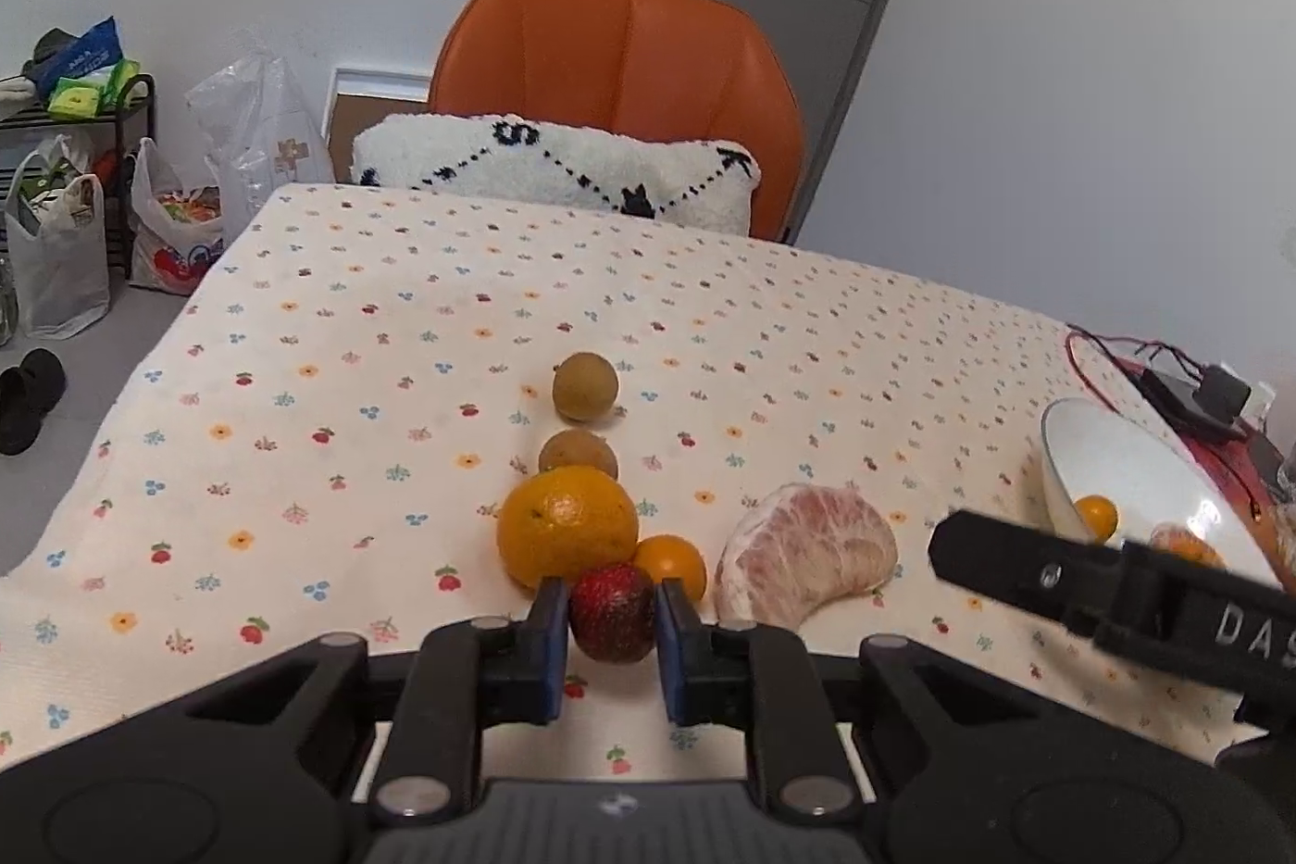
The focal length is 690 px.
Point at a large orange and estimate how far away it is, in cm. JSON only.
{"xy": [570, 520], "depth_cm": 18.3}
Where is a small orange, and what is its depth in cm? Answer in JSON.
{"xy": [663, 549], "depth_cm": 20.0}
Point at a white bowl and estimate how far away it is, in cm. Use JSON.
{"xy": [1095, 449], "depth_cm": 33.7}
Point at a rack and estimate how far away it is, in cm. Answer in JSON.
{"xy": [118, 228], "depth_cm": 135.3}
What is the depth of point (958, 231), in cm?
138.2
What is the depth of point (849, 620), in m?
0.22
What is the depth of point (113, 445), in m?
0.19
